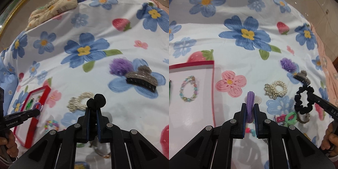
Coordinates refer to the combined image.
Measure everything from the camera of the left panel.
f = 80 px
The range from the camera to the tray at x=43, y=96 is 30.5 centimetres.
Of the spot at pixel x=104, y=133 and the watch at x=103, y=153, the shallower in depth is the spot at pixel x=104, y=133.
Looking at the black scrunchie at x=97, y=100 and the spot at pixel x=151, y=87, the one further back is the spot at pixel x=151, y=87.
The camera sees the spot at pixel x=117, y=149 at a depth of 3.9 centimetres.
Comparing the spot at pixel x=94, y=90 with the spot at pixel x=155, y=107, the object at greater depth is the spot at pixel x=94, y=90.
